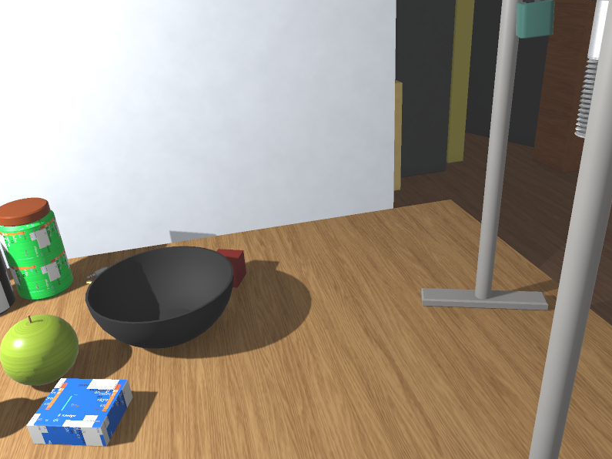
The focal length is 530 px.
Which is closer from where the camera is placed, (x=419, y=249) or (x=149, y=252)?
(x=149, y=252)

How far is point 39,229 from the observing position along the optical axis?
2.460 feet

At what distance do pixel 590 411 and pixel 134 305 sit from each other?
56.7cm

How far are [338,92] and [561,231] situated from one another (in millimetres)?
1907

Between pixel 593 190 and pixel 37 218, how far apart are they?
27.59 inches

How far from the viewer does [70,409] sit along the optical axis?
0.547m

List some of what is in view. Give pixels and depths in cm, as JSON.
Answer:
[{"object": "plug", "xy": [534, 18], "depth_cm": 43.0}, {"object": "box", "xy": [81, 412], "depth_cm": 54.2}, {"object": "jar", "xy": [34, 248], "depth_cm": 75.2}, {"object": "bowl", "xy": [162, 296], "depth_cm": 75.5}]

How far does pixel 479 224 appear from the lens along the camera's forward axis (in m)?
0.927

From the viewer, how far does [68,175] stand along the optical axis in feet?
3.822

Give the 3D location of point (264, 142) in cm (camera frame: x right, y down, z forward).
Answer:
(-9.7, -20.4, 123.4)

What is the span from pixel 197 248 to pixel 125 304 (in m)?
0.123

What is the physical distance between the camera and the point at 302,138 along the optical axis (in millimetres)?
1252

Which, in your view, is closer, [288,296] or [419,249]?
[288,296]

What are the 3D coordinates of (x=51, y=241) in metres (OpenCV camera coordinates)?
(-0.370, 0.017, 0.770)

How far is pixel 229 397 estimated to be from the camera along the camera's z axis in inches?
23.04

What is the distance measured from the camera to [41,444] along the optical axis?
54.1 cm

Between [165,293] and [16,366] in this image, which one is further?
[165,293]

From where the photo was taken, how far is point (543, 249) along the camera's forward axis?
2514 mm
